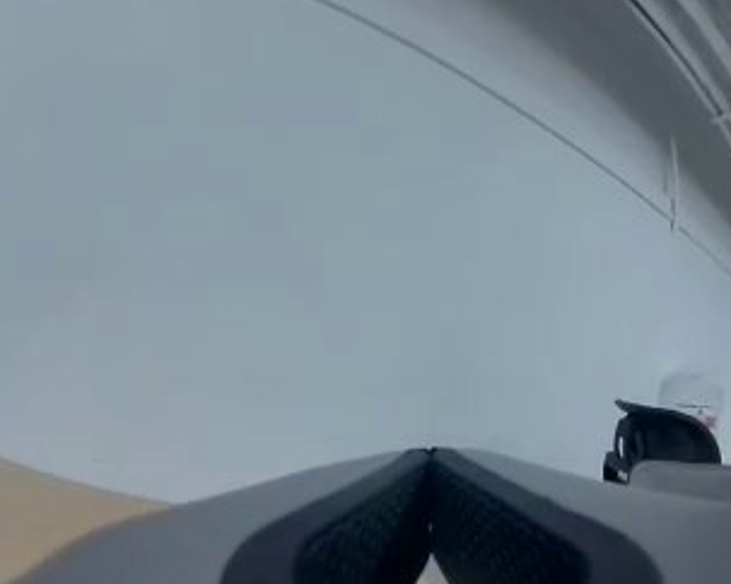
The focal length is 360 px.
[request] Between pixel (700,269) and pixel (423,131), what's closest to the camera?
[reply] pixel (423,131)
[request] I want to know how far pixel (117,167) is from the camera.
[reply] 74.5 cm
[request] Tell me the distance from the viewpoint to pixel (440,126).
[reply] 105.8 cm
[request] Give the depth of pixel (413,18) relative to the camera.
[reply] 107.0 cm
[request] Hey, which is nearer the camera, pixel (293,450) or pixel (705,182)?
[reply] pixel (293,450)
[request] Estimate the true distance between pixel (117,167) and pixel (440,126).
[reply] 88.7 cm
